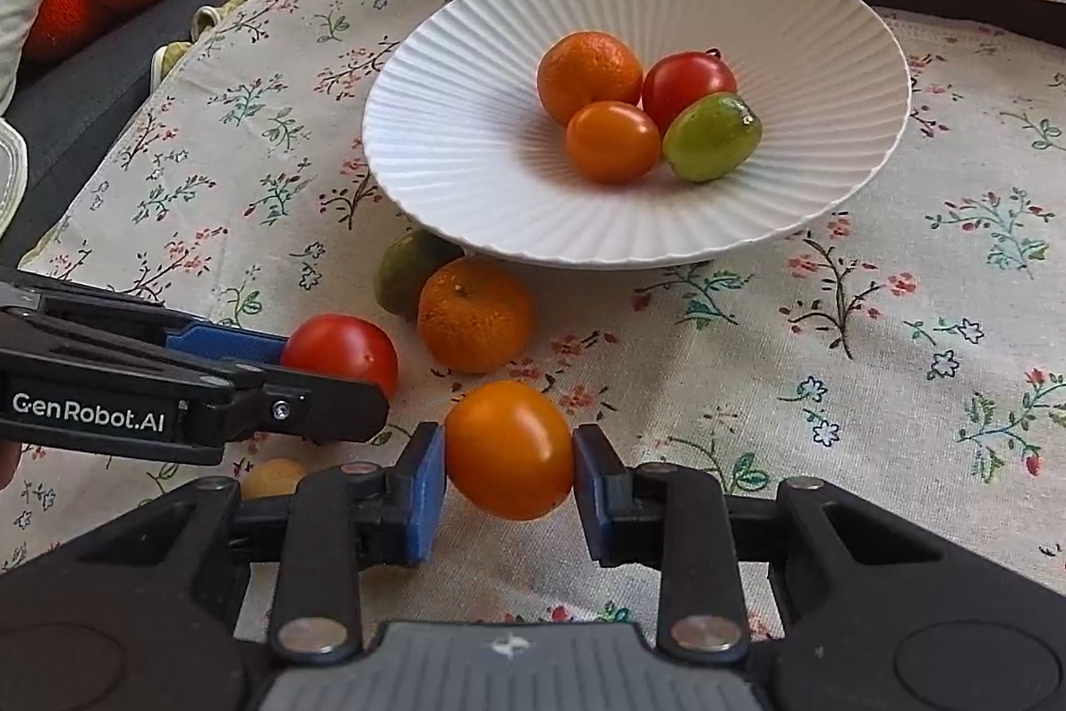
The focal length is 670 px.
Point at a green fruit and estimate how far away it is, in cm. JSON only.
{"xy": [714, 135], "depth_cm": 21.3}
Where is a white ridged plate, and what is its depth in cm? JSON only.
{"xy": [460, 143], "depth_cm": 26.1}
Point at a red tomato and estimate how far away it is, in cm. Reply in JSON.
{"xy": [679, 79], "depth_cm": 23.9}
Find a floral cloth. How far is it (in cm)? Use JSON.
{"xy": [997, 346], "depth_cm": 17.2}
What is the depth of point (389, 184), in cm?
22.6
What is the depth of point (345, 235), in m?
0.279
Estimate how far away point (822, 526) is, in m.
0.074
